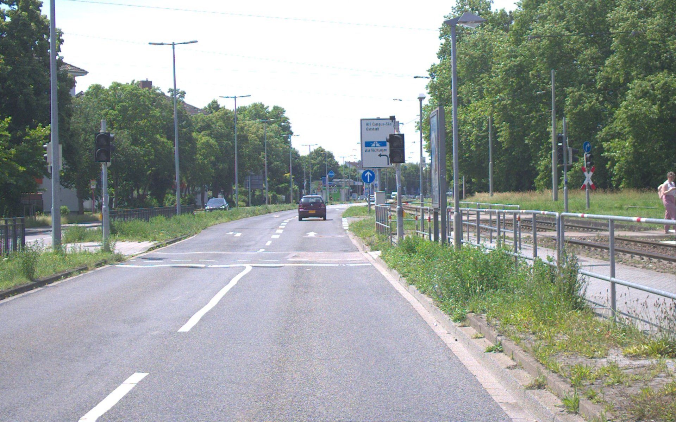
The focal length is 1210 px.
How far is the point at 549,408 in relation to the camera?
308 inches

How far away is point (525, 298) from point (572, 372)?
176 inches

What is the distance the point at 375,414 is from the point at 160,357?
3.19m

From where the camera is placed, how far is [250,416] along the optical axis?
811 centimetres

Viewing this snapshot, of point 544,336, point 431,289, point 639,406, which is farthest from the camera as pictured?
point 431,289

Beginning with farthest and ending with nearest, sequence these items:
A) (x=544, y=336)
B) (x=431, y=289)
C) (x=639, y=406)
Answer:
1. (x=431, y=289)
2. (x=544, y=336)
3. (x=639, y=406)

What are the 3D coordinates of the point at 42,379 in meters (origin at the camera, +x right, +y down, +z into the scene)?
(-2.37, 1.39, 9.77)

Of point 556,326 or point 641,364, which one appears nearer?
point 641,364

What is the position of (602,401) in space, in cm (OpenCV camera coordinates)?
(157, 113, 708)

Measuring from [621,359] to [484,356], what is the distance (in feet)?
6.51

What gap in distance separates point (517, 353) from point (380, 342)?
2.35 m

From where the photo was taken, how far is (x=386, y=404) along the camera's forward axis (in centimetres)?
870

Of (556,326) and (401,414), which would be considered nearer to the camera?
(401,414)

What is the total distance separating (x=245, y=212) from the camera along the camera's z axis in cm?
7742

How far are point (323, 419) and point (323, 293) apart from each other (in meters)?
9.93

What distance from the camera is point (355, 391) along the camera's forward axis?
9200mm

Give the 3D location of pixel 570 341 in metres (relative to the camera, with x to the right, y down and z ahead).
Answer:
(1.92, 1.10, 9.83)

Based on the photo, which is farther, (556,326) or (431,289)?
(431,289)

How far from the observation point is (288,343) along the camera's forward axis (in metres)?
12.0

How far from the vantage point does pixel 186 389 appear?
9244mm

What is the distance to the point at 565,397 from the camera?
315 inches

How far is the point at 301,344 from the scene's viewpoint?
11.9 meters

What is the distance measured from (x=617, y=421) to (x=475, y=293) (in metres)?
6.93
